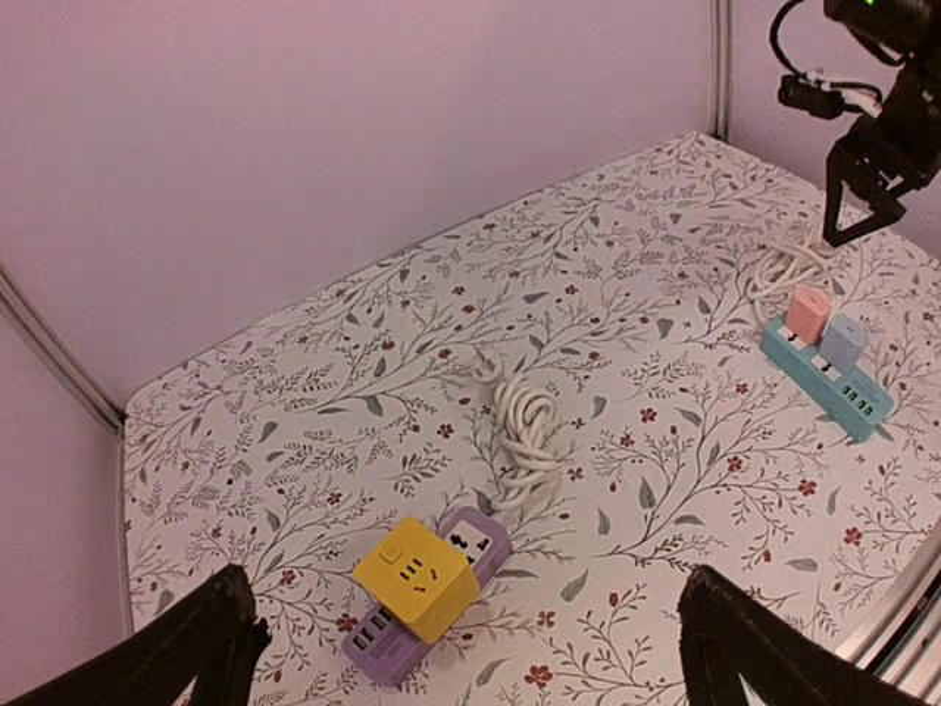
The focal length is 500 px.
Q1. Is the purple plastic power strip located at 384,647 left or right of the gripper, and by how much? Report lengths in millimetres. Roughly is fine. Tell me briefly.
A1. Best guess: 61mm to the left.

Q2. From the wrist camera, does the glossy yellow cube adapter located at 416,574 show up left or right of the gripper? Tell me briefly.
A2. Left!

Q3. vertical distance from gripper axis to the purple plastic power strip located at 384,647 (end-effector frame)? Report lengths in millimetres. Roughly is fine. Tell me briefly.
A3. Just 251mm down.

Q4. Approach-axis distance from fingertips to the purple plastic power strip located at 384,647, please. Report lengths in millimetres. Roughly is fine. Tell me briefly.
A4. It's 136mm.

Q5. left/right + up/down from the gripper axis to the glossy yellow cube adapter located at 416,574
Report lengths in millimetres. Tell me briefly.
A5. Shift 33mm to the left and 175mm down.

